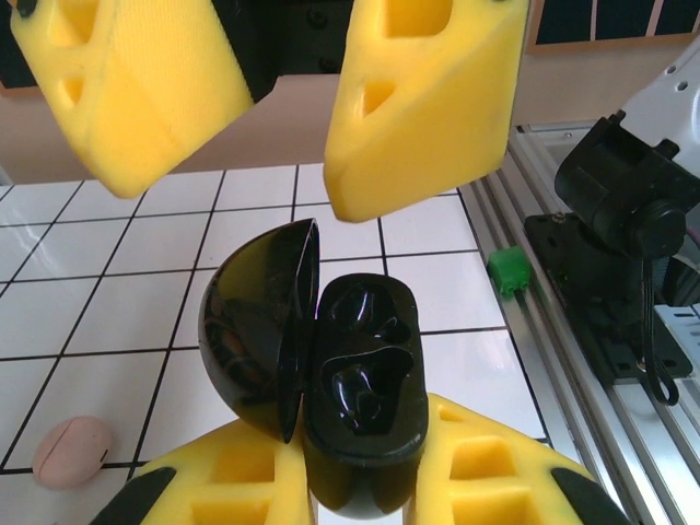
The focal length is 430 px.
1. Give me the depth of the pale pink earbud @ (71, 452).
The pale pink earbud @ (71, 452) sits about 11.9 in away.
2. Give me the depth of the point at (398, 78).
The point at (398, 78) sits about 2.5 in away.
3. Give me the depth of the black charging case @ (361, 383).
The black charging case @ (361, 383) sits about 2.9 in away.
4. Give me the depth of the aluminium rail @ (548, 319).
The aluminium rail @ (548, 319) sits about 15.4 in away.
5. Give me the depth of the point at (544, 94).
The point at (544, 94) sits about 23.6 in away.
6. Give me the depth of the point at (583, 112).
The point at (583, 112) sits about 24.4 in away.
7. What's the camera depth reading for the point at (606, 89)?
It's roughly 23.5 in from the lens.
